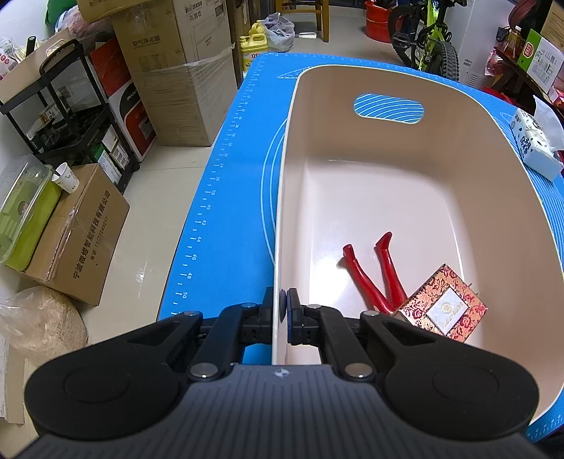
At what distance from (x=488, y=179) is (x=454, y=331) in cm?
15.8

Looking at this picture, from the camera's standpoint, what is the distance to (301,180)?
0.261m

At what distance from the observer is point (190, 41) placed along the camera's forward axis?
2.012ft

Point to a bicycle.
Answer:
[430,39]

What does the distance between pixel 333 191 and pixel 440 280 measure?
0.489 feet

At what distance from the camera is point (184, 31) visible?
563mm

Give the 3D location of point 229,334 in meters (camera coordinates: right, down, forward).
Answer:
(-0.017, 0.033, 0.078)

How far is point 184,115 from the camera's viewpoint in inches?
32.75

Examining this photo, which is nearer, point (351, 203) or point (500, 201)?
point (500, 201)

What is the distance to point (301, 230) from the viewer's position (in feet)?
0.801

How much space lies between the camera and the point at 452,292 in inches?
6.20

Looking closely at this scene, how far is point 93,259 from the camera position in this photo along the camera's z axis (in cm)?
63.9

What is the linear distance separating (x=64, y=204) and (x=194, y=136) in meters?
0.540

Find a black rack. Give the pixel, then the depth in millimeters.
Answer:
(71, 117), 579 millimeters

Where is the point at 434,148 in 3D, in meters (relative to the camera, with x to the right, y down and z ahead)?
(0.178, -0.097, 0.262)

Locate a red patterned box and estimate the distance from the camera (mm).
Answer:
[444,311], 151 mm

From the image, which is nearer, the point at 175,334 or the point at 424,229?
the point at 175,334

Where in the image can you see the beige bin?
(282, 212)

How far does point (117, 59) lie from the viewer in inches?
24.05

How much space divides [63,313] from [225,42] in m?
1.102

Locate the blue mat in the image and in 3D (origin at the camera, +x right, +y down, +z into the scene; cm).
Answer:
[226,198], at (-6.1, -3.4, 27.5)

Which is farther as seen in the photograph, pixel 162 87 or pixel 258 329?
pixel 162 87
